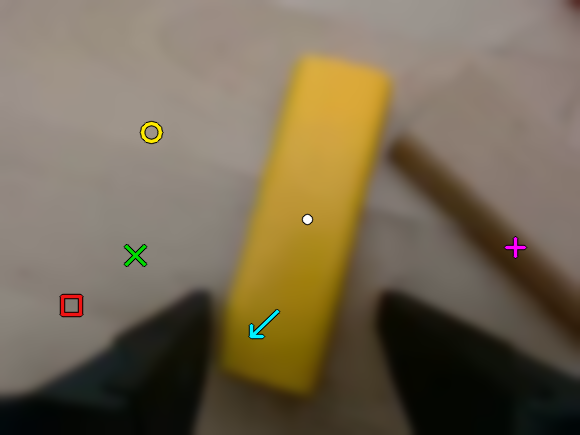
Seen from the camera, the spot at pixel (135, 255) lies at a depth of 10.9 cm.
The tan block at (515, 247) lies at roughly 9.7 cm from the camera.
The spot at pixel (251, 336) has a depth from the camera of 9.2 cm.
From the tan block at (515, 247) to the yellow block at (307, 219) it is 4.5 cm.
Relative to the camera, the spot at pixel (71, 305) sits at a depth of 10.8 cm.
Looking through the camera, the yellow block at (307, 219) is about 9.5 cm away.
